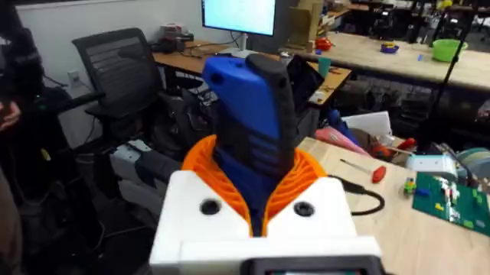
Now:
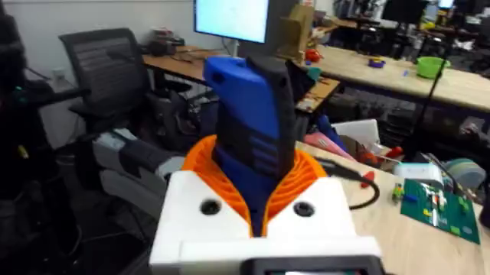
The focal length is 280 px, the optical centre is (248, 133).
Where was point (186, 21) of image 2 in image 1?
[195, 16]
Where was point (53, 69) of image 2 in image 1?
[69, 71]
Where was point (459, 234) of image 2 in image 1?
[472, 228]
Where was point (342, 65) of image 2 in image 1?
[353, 52]
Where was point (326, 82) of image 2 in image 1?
[337, 72]
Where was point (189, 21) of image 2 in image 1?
[198, 15]
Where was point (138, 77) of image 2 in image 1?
[150, 76]
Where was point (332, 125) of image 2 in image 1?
[343, 119]
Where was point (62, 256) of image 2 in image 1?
[88, 250]
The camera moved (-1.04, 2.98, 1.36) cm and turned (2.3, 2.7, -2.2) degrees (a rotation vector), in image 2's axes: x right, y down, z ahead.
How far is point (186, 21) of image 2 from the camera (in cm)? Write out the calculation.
In image 1: (195, 16)
Lens distortion: small
Without the rotation = (195, 16) rotated by (-2.3, -2.7, 2.2) degrees = (186, 26)
Parallax in y = 26 − 21 = 5 px, too small to triangulate
Depth ≈ 264.7 cm
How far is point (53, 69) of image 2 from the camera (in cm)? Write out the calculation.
In image 1: (69, 71)
Lens distortion: small
Without the rotation = (69, 71) rotated by (-2.3, -2.7, 2.2) degrees = (54, 74)
Parallax in y = 74 − 69 = 5 px, too small to triangulate
Depth ≈ 186.8 cm
